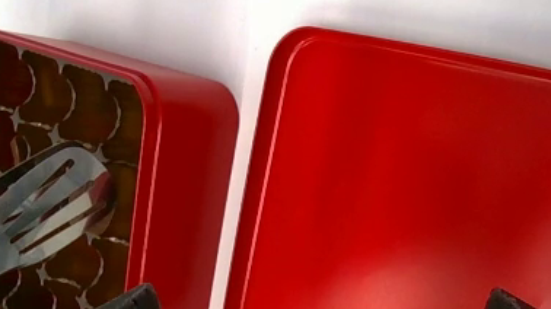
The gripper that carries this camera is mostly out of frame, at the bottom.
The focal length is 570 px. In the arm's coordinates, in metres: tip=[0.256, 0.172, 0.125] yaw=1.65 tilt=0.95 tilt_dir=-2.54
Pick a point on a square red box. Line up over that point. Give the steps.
Square red box: pixel (188, 233)
Spot straight below the gripper: (475, 256)
Gap right in the picture ≈ -0.147 m
Gap up in the picture ≈ 0.003 m
Picture right, in the arm's axes = (cos(yaw), sin(yaw)) = (cos(1.65), sin(1.65)) = (-0.079, 0.997)
Picture up, in the arm's axes = (-sin(yaw), cos(yaw)) = (-0.997, -0.079)
Move = gap right × picture right + gap up × picture up = -0.147 × (-0.079, 0.997) + 0.003 × (-0.997, -0.079) = (0.009, -0.147) m
Target = tip + move = (0.256, 0.172) + (0.009, -0.147) = (0.265, 0.025) m
Distance to move = √(0.009² + (-0.147)²) = 0.147 m
Lined up already (within 0.02 m)? 0.147 ≥ 0.02, so no
